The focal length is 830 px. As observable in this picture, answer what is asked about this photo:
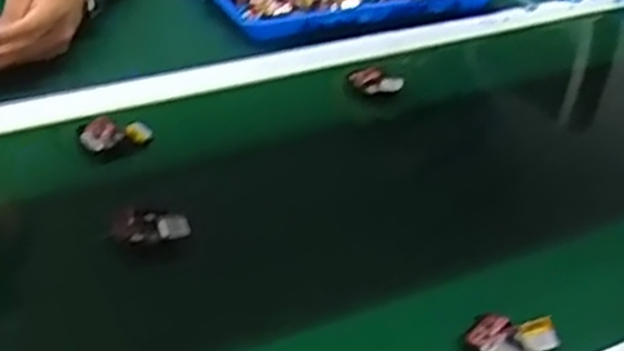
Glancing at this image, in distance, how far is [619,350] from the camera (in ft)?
1.891

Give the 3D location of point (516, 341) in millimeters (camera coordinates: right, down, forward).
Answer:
(127, 104, 524)

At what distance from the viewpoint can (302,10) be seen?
2.905 feet

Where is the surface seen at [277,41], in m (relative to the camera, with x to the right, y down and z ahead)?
(-0.037, -0.141, 0.875)

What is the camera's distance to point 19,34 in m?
0.714

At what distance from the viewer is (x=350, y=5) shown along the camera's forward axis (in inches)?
35.27

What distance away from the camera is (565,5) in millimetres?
1003

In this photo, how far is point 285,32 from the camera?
2.869 ft

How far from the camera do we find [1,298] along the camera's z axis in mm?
1087

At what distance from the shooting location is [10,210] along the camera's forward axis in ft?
3.498

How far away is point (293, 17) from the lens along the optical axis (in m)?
0.880

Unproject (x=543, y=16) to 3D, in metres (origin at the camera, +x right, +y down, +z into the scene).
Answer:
(0.262, -0.181, 0.966)
